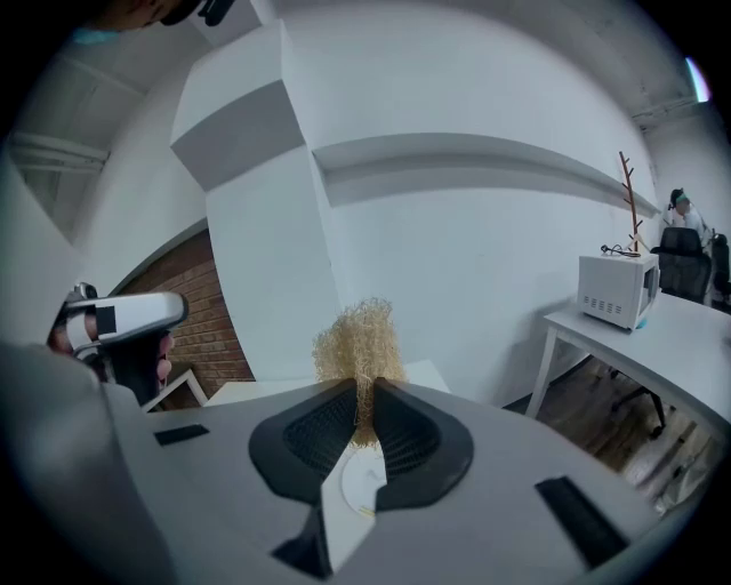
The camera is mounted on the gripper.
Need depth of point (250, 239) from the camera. 42.9cm
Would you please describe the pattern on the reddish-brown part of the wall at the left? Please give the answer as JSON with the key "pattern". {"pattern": "brick"}
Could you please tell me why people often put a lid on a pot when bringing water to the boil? A lid traps heat, so the water boils sooner.
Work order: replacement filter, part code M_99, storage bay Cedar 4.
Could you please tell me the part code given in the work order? Part code M_99
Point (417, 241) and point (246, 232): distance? 54.4cm
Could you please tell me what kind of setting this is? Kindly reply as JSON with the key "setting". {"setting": "indoor room"}
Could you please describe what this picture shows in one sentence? A fisheye view shows dark gripper jaws holding a bundle of tan, curly fibres, with pale walls, a white table with a microwave-like appliance, and a person in the background.
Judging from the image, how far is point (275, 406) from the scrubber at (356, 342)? 6.1cm
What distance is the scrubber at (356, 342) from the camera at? 11.2cm
